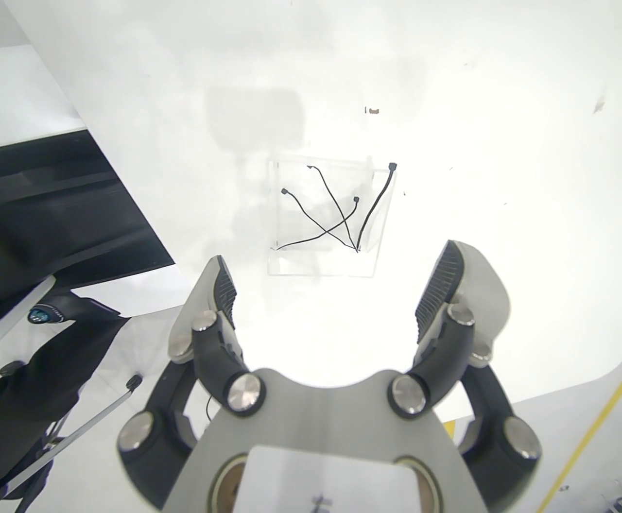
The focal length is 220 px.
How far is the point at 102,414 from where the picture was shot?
89.3 cm

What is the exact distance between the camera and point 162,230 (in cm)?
19.3

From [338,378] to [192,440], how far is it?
283mm

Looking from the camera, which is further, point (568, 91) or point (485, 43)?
point (568, 91)

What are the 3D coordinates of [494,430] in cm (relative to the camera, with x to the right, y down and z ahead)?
(4.7, 5.4, 6.1)

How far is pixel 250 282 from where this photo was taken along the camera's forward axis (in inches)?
8.95

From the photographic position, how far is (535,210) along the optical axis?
0.756 ft

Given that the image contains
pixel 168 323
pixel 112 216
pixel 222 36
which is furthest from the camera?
pixel 168 323

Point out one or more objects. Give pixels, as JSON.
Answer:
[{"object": "clear box", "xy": [320, 265]}]

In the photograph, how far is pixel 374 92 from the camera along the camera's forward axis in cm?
16.9

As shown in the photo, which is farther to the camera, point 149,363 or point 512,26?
point 149,363

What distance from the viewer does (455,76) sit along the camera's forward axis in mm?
171

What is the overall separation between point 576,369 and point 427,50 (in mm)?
546

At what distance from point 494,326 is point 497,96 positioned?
19.9 centimetres

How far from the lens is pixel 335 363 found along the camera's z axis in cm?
29.6

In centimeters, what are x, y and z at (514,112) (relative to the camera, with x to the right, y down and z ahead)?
(16.0, -11.0, 18.7)

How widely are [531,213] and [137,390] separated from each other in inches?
70.48

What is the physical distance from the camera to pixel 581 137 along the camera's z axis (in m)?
0.20
